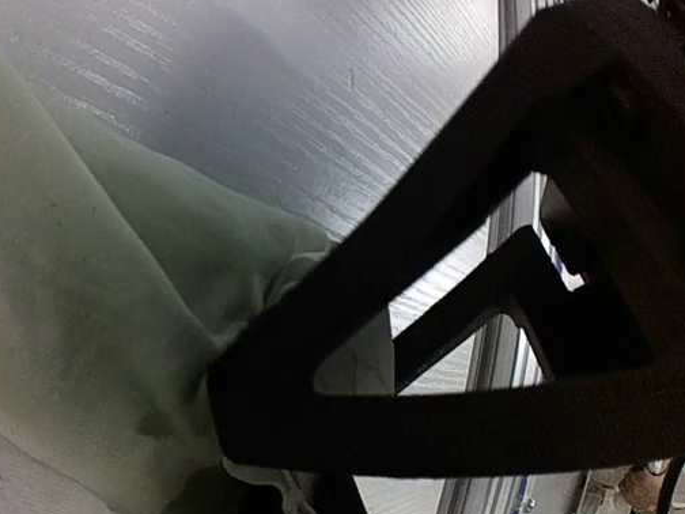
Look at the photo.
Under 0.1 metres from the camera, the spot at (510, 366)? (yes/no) No.
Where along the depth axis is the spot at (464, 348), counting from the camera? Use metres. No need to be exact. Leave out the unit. 0.18
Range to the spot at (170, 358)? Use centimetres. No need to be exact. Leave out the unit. 7
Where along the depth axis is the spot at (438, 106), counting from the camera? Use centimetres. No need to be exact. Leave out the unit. 16
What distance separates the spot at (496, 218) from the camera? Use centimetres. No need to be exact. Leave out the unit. 21
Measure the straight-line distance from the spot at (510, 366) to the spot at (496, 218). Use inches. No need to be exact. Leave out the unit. 3
